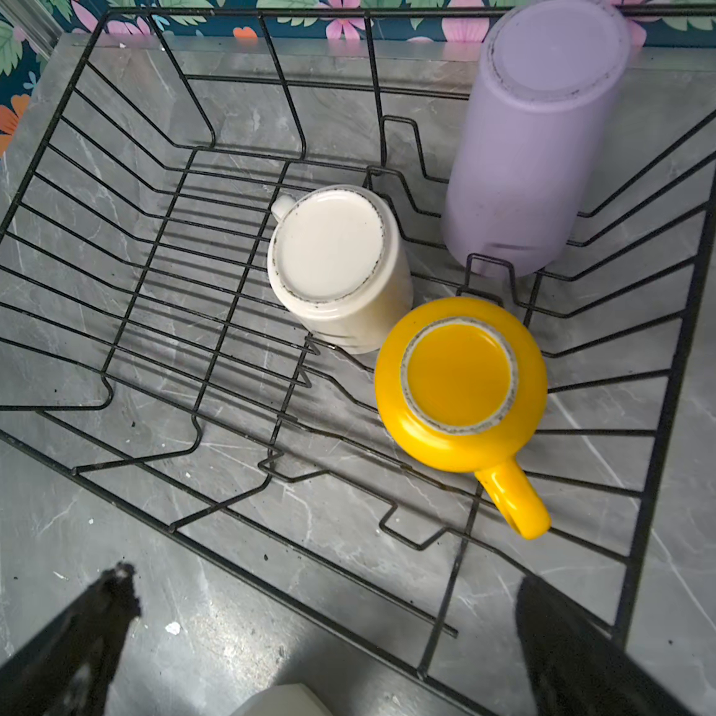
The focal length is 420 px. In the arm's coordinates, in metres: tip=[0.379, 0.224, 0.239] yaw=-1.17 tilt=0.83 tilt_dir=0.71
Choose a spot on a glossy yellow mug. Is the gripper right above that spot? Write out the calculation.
Glossy yellow mug: at (459, 367)
Spot straight below the gripper: (411, 532)
Gap right in the image: about 0.040 m
Gap up in the image: about 0.073 m
Image right, in the arm's axes = (cos(yaw), sin(yaw)) = (cos(-1.17), sin(-1.17)) = (0.390, -0.921)
Image up, in the arm's axes = (-sin(yaw), cos(yaw)) = (0.921, 0.390)
Move = gap right * image right + gap up * image up = 0.040 * (0.390, -0.921) + 0.073 * (0.921, 0.390) = (0.083, -0.008) m
Goal = tip + move = (0.379, 0.224) + (0.083, -0.008) = (0.462, 0.216) m
Length of the move = sqrt(0.083^2 + (-0.008)^2) = 0.083 m
Lined up (within 0.02 m)? 0.083 >= 0.02, so no
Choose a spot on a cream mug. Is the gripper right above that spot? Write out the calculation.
Cream mug: at (339, 274)
Spot straight below the gripper: (411, 532)
Gap right in the image: about -0.018 m
Gap up in the image: about 0.136 m
Image right, in the arm's axes = (cos(yaw), sin(yaw)) = (cos(-1.17), sin(-1.17)) = (0.390, -0.921)
Image up, in the arm's axes = (-sin(yaw), cos(yaw)) = (0.921, 0.390)
Move = gap right * image right + gap up * image up = -0.018 * (0.390, -0.921) + 0.136 * (0.921, 0.390) = (0.118, 0.070) m
Goal = tip + move = (0.379, 0.224) + (0.118, 0.070) = (0.497, 0.294) m
Length of the move = sqrt(0.118^2 + 0.070^2) = 0.137 m
Lined up (within 0.02 m)? 0.137 >= 0.02, so no
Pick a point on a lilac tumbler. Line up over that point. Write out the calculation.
Lilac tumbler: at (558, 44)
Spot straight below the gripper: (411, 532)
Gap right in the image: about 0.094 m
Gap up in the image: about 0.196 m
Image right, in the arm's axes = (cos(yaw), sin(yaw)) = (cos(-1.17), sin(-1.17)) = (0.390, -0.921)
Image up, in the arm's axes = (-sin(yaw), cos(yaw)) = (0.921, 0.390)
Move = gap right * image right + gap up * image up = 0.094 * (0.390, -0.921) + 0.196 * (0.921, 0.390) = (0.217, -0.010) m
Goal = tip + move = (0.379, 0.224) + (0.217, -0.010) = (0.596, 0.214) m
Length of the move = sqrt(0.217^2 + (-0.010)^2) = 0.217 m
Already lined up (within 0.02 m)? 0.217 >= 0.02, so no
